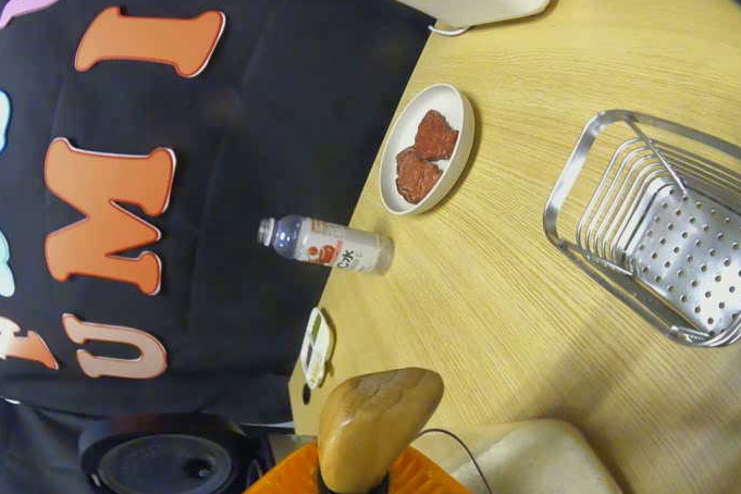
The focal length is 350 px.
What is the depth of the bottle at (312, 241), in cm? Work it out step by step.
True size ≈ 18.9 cm
Edges: (257, 230), (392, 258)
Size in pixels = √((392 − 257)² + (258 − 230)²) = 138 px
Depth = focal length × true size ÷ size in pixels = 350 × 18.9 ÷ 138 = 47.9 cm
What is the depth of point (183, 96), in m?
0.487
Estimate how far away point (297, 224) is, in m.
0.448
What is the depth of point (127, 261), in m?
0.647
